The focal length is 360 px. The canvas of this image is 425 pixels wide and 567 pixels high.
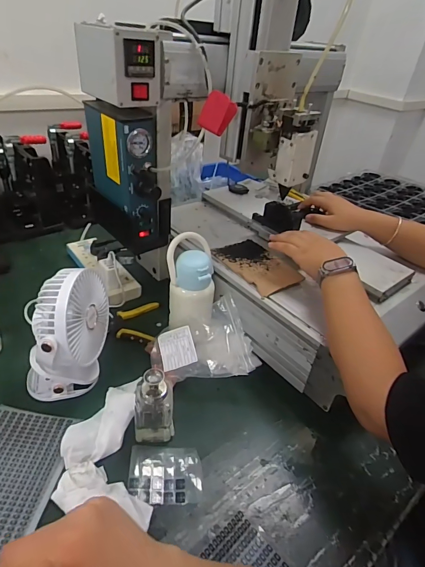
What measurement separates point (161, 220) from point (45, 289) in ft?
0.939

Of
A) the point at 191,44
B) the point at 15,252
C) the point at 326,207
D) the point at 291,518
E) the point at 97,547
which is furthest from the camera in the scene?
the point at 15,252

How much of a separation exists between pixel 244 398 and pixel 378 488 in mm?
234

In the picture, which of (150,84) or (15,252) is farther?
(15,252)

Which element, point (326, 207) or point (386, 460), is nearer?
point (386, 460)

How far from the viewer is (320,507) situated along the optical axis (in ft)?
1.559

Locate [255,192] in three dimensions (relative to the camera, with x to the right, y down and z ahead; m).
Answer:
(0.115, -0.245, 0.953)

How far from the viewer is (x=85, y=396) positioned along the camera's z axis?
58.2 cm

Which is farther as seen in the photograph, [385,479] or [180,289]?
[180,289]

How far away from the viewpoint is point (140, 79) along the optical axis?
1.796 ft

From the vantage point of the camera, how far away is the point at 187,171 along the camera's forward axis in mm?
1111

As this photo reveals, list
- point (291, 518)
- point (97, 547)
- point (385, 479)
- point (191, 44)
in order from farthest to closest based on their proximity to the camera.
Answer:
1. point (191, 44)
2. point (385, 479)
3. point (291, 518)
4. point (97, 547)

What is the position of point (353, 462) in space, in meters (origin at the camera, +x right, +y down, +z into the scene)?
(0.211, 0.266, 0.531)

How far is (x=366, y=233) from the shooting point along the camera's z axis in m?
0.755

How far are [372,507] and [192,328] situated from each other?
376mm

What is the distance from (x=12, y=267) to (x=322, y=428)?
0.761 m

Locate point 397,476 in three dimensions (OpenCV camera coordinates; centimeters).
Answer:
(26.6, 27.8, 51.3)

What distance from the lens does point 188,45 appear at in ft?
1.879

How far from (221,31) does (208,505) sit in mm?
747

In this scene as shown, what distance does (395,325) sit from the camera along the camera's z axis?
0.606 m

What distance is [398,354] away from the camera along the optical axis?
1.525ft

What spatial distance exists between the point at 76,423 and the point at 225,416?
23.2cm

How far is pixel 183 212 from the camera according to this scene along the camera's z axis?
84.6 cm
